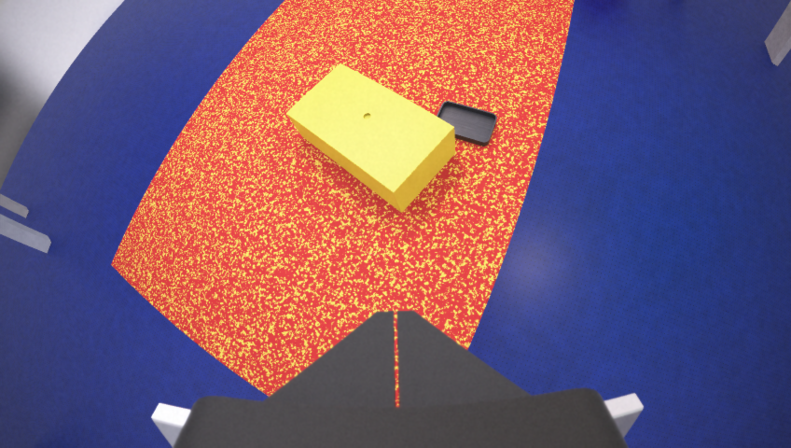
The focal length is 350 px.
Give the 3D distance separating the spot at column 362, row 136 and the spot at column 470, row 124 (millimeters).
147

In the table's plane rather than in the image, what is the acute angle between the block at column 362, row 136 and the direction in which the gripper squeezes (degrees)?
43

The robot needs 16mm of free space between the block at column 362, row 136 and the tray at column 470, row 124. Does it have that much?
No.

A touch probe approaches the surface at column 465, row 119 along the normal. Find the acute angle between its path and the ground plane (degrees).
90

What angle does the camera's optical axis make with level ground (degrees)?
68

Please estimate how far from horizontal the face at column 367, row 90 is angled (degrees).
0

